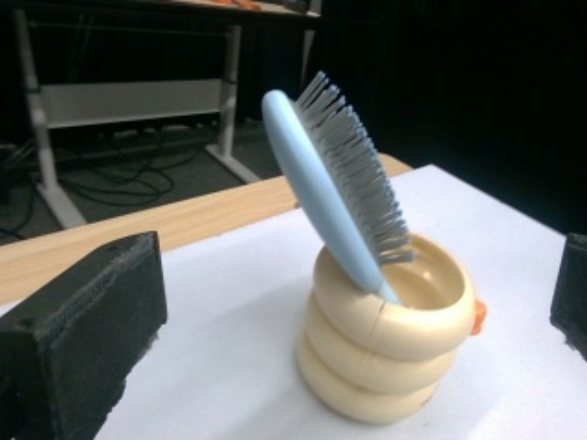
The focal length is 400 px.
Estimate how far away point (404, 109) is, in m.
1.542
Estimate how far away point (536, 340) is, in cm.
35.6
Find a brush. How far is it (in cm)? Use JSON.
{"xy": [323, 151], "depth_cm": 16.7}
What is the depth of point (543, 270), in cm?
45.0
